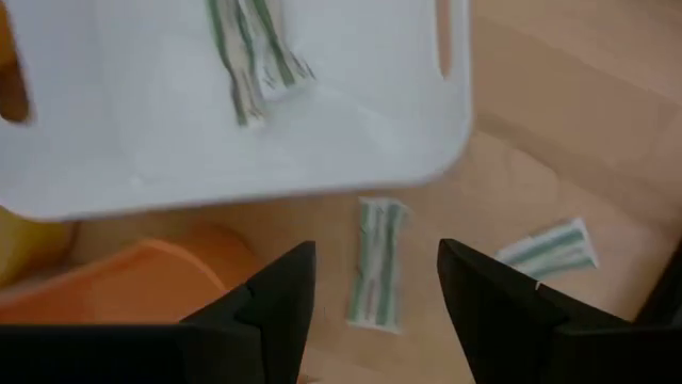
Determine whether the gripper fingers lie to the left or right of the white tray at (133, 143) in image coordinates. Right.
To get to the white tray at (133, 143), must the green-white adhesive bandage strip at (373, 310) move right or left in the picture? Left.
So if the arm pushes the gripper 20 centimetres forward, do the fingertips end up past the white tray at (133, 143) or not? Yep.
